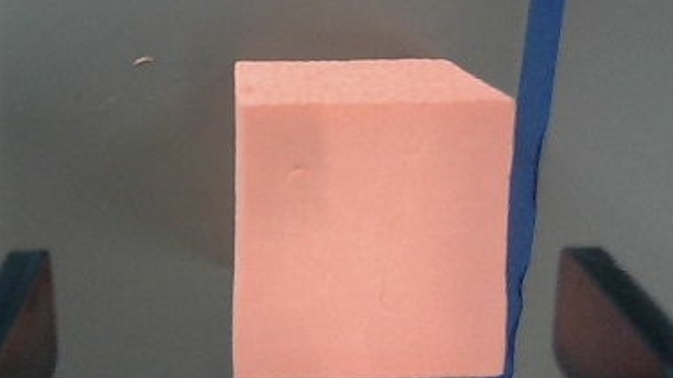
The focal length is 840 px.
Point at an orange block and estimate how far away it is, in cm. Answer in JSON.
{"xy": [373, 162], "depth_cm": 17.9}
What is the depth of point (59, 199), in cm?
24.2
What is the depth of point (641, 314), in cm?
11.9
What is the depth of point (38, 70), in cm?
23.6
